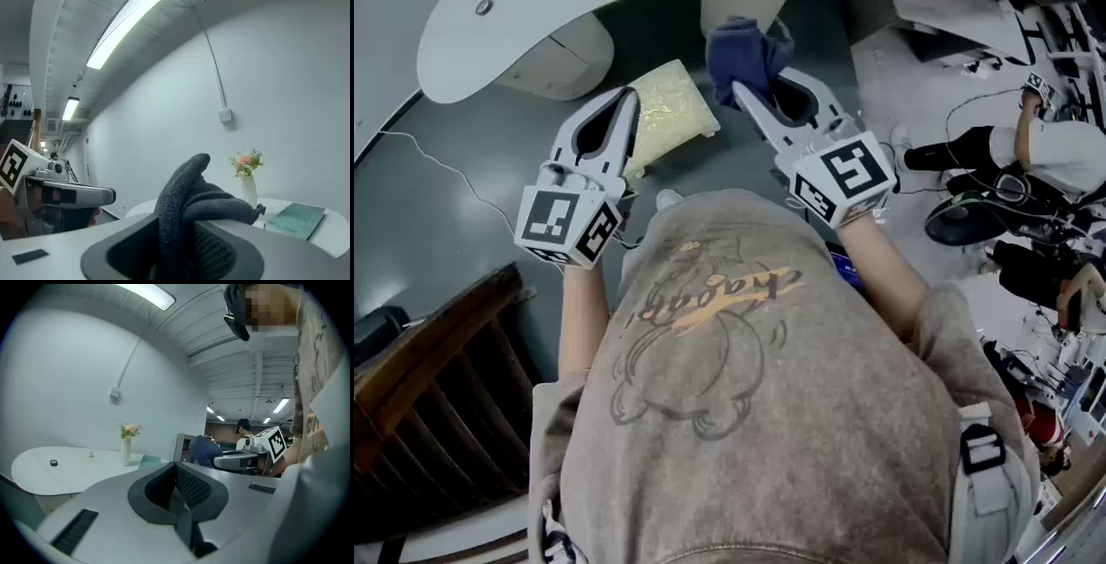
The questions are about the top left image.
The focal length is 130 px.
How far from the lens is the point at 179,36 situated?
4.001 ft

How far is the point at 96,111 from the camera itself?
2700 millimetres

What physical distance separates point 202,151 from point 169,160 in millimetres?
354

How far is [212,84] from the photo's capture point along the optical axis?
0.978 meters

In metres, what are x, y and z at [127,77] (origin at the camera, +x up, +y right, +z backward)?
(0.946, -0.716, -1.850)

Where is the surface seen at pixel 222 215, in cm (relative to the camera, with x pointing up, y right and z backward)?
(-5.6, 3.6, -8.6)

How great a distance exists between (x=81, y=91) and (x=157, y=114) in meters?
2.092

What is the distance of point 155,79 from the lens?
1.414 meters

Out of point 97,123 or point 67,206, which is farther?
point 97,123

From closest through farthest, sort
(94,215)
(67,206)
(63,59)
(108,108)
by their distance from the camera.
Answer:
(67,206) → (94,215) → (63,59) → (108,108)

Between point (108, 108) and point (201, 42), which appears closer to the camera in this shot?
point (201, 42)

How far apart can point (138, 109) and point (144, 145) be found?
47.0cm

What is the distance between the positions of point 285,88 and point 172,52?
110.5 centimetres

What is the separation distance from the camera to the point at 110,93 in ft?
7.305

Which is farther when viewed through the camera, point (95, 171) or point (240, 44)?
point (95, 171)

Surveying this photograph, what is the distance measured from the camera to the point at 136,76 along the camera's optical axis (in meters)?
1.683

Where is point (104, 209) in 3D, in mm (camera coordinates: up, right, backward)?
(-1460, -1496, -2358)

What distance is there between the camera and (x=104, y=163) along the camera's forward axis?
2326 mm

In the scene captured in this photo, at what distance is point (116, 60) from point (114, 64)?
0.107 m

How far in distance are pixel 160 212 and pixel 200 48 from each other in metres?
1.319

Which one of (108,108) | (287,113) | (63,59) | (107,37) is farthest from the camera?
(108,108)

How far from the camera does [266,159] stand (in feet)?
2.359

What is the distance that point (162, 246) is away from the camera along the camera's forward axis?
8.3 cm
